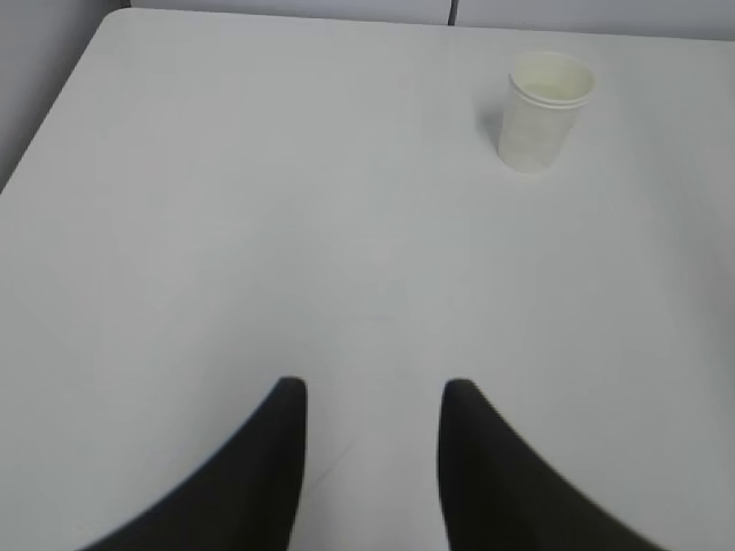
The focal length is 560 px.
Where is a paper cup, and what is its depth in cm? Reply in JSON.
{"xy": [552, 83], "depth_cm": 49.4}
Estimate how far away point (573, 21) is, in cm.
68.9
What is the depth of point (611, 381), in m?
0.38
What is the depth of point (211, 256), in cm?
43.8
